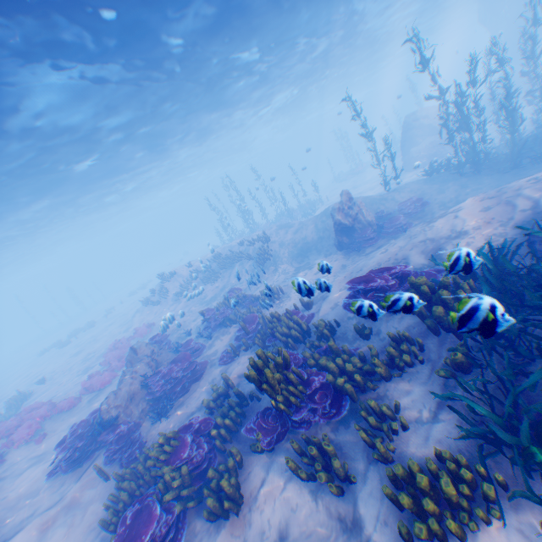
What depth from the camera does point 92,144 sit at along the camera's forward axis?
18203 mm

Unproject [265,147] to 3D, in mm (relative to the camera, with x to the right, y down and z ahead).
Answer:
(-1410, -31572, 69438)

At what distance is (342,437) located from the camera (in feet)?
17.9

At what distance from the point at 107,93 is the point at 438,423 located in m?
18.4

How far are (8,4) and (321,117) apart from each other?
234 ft

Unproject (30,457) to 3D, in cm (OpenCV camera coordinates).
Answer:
(-939, 728, 1056)

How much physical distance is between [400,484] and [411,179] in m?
22.5

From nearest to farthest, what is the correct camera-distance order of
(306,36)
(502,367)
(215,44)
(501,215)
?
1. (502,367)
2. (501,215)
3. (215,44)
4. (306,36)

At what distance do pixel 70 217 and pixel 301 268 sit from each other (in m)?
33.2

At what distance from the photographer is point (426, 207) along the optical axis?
14.4m

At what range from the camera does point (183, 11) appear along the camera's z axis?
11.0 meters

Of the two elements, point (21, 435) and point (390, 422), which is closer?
point (390, 422)

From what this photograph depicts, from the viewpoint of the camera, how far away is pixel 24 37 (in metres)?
8.66

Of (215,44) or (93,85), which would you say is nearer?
(93,85)

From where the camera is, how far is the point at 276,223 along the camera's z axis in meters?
31.9

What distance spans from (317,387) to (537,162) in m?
16.5

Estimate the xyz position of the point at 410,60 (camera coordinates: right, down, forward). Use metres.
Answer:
(27.84, -42.06, 54.16)

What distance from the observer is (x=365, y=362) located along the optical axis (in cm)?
630

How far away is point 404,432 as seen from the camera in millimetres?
4836

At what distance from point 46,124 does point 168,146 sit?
1473cm

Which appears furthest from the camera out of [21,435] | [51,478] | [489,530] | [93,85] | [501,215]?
[93,85]

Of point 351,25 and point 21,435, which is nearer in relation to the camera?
point 21,435

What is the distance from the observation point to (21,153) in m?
14.9
